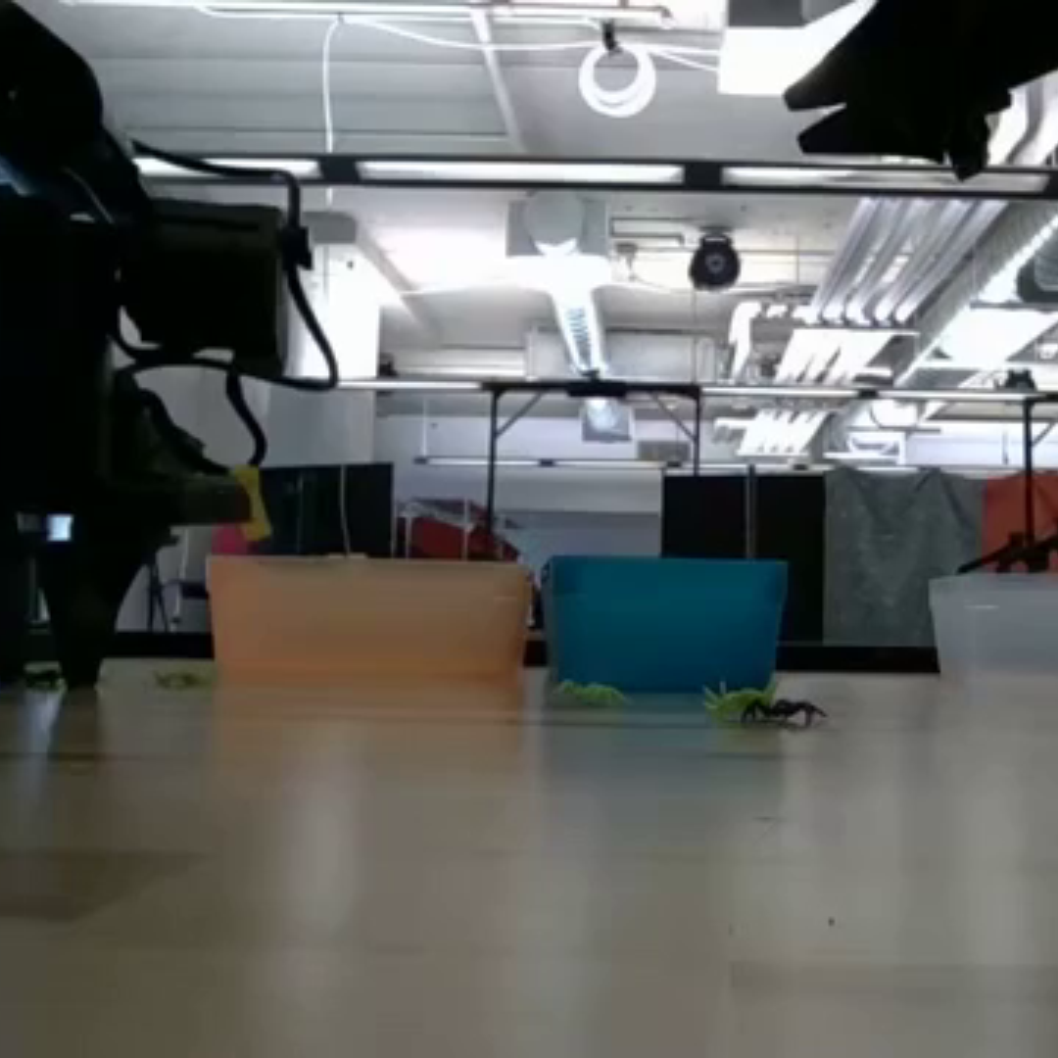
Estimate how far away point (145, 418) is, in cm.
46.4
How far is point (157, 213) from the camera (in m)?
0.44
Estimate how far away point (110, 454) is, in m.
0.44
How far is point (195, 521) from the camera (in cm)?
39.8
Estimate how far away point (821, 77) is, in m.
0.47
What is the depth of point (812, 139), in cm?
52.1
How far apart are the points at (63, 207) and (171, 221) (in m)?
0.06
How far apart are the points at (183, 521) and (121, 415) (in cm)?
9.7
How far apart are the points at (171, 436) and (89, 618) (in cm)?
10.2
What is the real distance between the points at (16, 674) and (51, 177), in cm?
22.5
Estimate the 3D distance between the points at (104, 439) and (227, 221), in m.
0.11
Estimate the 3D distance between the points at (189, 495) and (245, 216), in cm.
14.2
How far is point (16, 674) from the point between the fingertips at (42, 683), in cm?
1.7
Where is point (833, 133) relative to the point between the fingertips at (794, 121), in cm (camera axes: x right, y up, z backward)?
2.3, 0.0, -1.5
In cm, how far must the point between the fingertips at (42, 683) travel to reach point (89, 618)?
4.4
